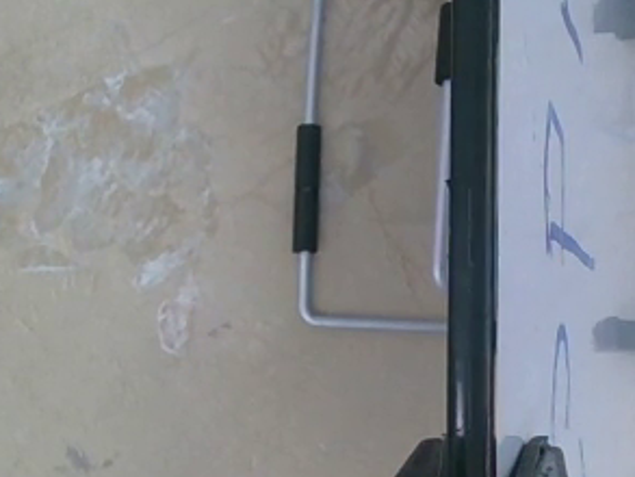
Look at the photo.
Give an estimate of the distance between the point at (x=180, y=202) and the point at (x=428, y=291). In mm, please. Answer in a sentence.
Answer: The segment joining the point at (x=180, y=202) and the point at (x=428, y=291) has a length of 106mm.
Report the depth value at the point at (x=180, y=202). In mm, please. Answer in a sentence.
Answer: The point at (x=180, y=202) has a depth from the camera of 397mm.
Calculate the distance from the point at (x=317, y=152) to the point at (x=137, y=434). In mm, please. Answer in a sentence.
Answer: Between the point at (x=317, y=152) and the point at (x=137, y=434), the distance is 133mm.
